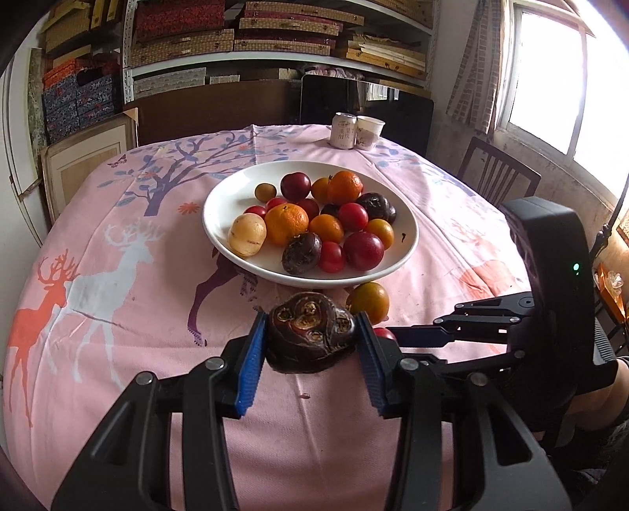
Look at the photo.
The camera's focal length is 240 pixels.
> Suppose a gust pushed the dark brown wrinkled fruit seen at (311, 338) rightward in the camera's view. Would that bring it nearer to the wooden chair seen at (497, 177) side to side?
yes
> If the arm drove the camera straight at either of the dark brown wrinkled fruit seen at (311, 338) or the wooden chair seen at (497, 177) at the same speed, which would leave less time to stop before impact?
the dark brown wrinkled fruit
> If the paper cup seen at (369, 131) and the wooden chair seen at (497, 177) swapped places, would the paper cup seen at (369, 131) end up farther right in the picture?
yes
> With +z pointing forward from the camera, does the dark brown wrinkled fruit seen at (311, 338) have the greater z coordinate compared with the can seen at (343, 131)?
no
